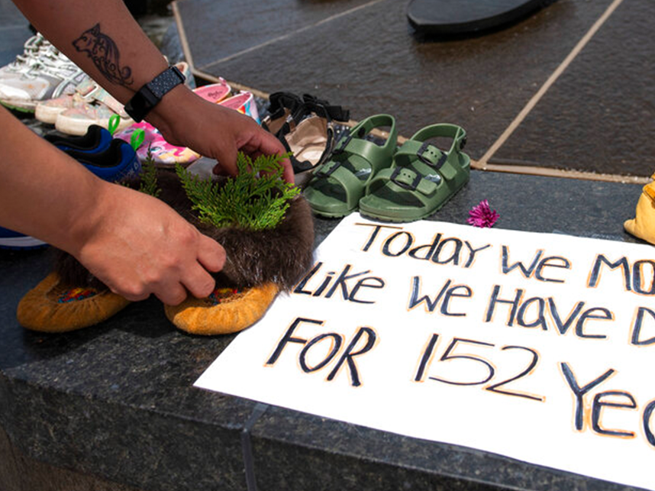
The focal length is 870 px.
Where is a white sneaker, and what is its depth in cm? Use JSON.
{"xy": [33, 76], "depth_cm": 121.4}
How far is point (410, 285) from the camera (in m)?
0.781
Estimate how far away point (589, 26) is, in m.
1.213
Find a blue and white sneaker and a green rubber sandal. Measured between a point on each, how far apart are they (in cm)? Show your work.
Blue and white sneaker: pixel (82, 151), depth ≈ 83.8 cm
Green rubber sandal: pixel (418, 177), depth ≈ 88.2 cm
Gap across the image ≈ 32.5 cm
Depth gap = 88.2 − 83.8 = 4.4 cm
Total distance = √(gap across the image² + depth gap²) = √(32.5² + 4.4²) = 32.8 cm
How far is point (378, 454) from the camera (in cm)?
61.3
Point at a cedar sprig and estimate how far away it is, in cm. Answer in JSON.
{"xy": [243, 195], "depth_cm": 74.3}
